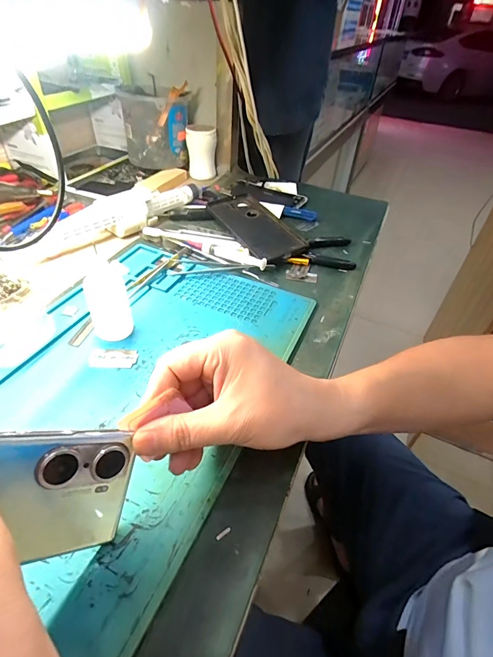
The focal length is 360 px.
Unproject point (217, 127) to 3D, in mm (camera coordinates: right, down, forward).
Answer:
(-51, -353, 637)

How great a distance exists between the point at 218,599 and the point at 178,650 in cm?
2.9

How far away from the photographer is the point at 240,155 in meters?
0.67

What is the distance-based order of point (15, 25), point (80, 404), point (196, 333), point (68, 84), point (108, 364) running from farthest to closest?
point (68, 84), point (15, 25), point (196, 333), point (108, 364), point (80, 404)

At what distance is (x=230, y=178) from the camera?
65.8 centimetres

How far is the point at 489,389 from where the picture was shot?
12.42 inches

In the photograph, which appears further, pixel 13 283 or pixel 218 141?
pixel 218 141

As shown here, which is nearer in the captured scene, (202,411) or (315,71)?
(202,411)

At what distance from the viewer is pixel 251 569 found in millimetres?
217

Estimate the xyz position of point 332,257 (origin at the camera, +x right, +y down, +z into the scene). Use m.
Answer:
(0.112, -0.092, 0.473)

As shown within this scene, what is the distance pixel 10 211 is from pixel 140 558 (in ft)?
1.60

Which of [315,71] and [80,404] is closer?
[80,404]

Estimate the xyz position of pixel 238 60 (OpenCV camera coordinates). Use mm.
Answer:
(-11, -369, 498)

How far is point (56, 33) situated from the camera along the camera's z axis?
48.4cm

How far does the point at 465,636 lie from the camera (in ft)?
0.92

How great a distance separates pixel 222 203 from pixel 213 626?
50.0 cm

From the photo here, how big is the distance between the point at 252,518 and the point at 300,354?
159 mm

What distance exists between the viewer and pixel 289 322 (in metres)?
0.38

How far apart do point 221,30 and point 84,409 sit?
0.50 meters

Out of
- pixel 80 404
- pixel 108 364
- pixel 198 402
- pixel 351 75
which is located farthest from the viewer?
pixel 351 75

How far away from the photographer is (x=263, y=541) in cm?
22.9

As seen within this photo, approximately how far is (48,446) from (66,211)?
450 mm

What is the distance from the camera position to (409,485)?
520 millimetres
